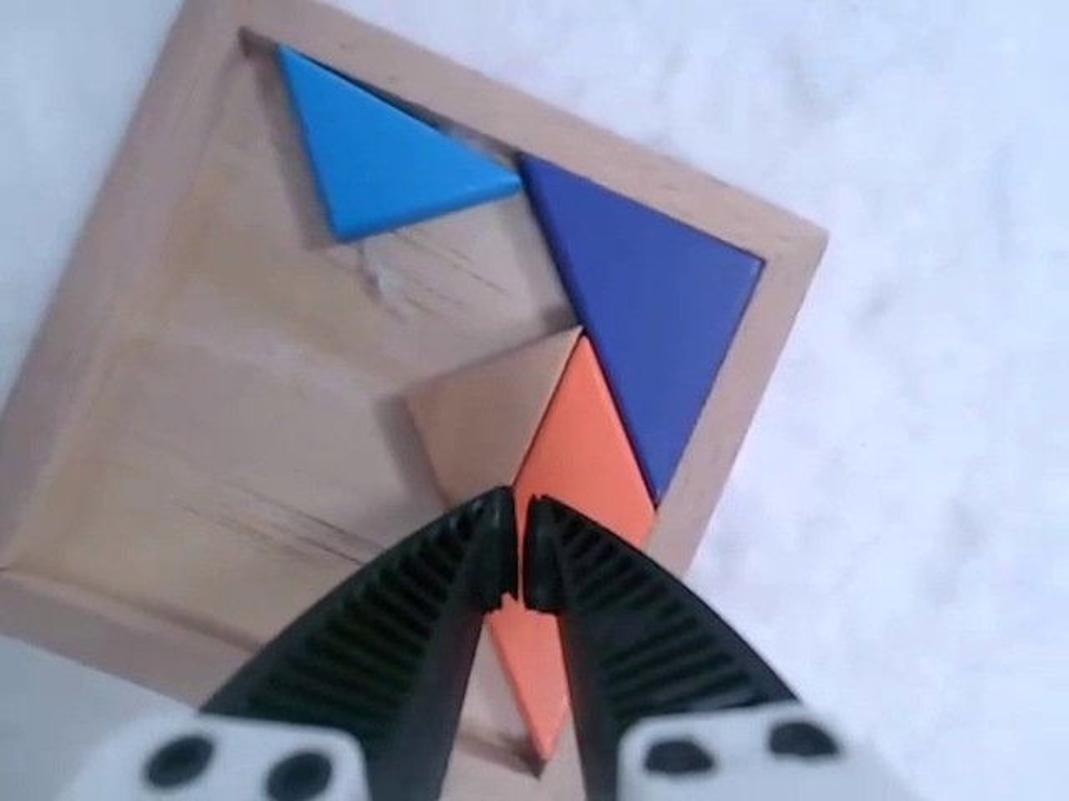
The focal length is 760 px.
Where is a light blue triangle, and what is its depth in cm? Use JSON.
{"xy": [379, 156], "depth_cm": 13.3}
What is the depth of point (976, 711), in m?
0.150
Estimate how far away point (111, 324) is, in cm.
13.6
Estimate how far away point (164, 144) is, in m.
0.136
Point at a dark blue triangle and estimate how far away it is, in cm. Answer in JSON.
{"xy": [653, 309], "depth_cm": 13.7}
